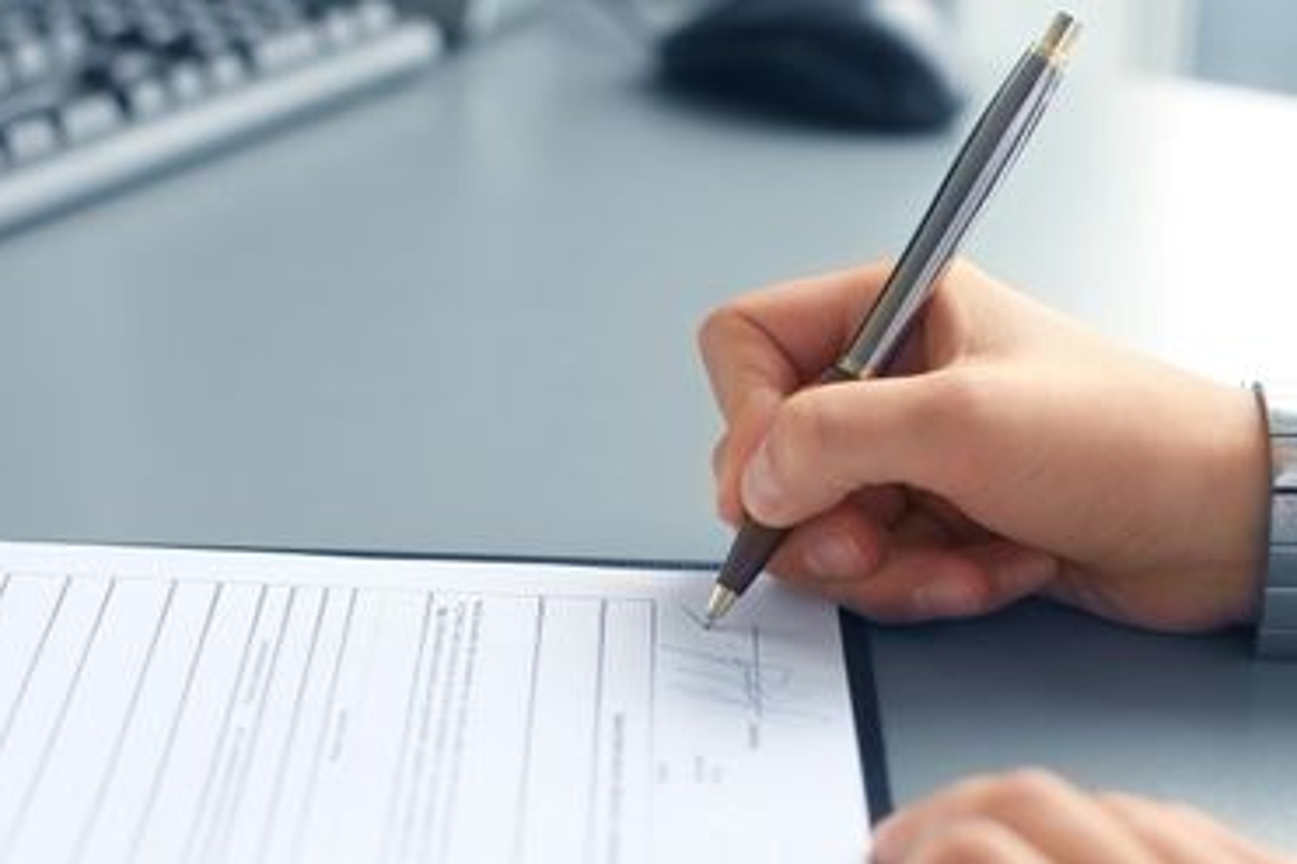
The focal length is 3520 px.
- how about the silver pen seen at (x=924, y=260), is it farther than 1.4 meters from the camera
- No.
- Estimate depth: the spot at (x=746, y=218).
- About 0.857 meters.
- Figure out the depth difference between the spot at (x=124, y=110) and the closer spot at (x=1242, y=697)
- About 0.226 meters.
- Give an estimate of the distance between the silver pen seen at (x=924, y=260) and the spot at (x=875, y=540).
- About 0.053 meters.
